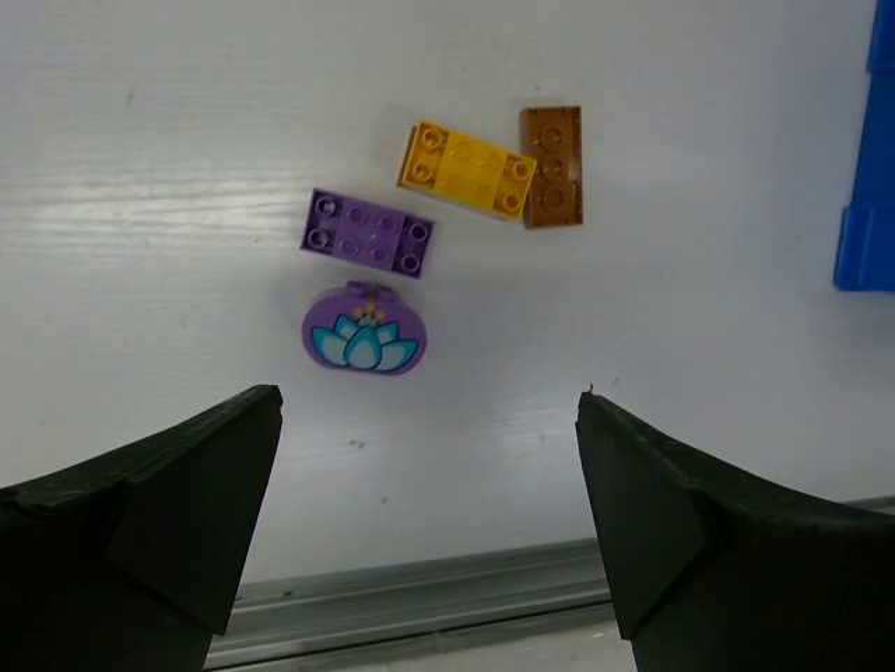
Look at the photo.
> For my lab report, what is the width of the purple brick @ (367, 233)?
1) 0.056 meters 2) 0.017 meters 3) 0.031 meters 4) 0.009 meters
3
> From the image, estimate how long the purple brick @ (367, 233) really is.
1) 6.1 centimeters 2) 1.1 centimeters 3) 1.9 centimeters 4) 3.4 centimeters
1
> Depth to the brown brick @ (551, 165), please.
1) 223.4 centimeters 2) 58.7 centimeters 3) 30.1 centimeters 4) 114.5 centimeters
3
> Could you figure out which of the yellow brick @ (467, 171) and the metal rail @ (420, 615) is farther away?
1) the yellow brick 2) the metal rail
2
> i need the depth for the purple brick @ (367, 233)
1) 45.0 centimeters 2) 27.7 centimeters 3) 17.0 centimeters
2
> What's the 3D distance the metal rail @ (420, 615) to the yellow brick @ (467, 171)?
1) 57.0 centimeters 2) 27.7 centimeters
2
